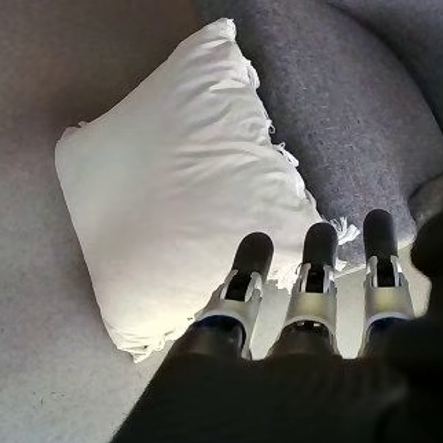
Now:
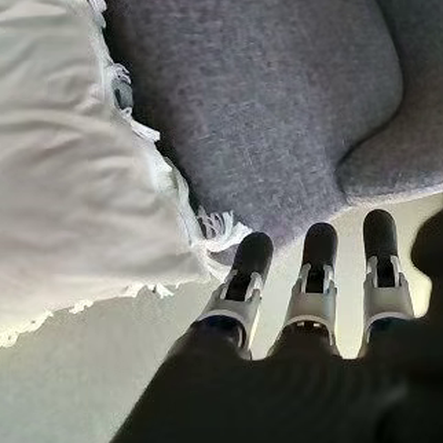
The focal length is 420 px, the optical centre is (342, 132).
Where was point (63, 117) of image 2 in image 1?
[249, 146]
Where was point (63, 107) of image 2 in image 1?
[249, 140]
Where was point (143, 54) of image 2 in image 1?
[282, 114]
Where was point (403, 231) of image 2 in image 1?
out of view
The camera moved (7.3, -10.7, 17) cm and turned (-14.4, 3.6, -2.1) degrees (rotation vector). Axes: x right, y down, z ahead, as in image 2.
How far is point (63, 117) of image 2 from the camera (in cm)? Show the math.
Match in image 1: (249, 146)
Lens distortion: small
Without the rotation = (249, 146) rotated by (14.4, -3.6, 2.1) degrees = (220, 34)
Parallax in x = 220 - 63 = 157 px
Pixels from centre = 220 - 342 = -122 px
Depth = (focal length * move right - pixels from centre * move ahead) / parallax = (420 * 7.3 - (-122) * 17) / 157 = (3066 - (-2074)) / 157 = 5140 / 157 = 32.7 cm
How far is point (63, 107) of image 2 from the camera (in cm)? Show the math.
Match in image 1: (249, 140)
Lens distortion: small
Without the rotation = (249, 140) rotated by (14.4, -3.6, 2.1) degrees = (219, 28)
Parallax in x = 219 - 63 = 156 px
Pixels from centre = 219 - 342 = -123 px
Depth = (focal length * move right - pixels from centre * move ahead) / parallax = (420 * 7.3 - (-123) * 17) / 156 = (3066 - (-2091)) / 156 = 5157 / 156 = 33.1 cm
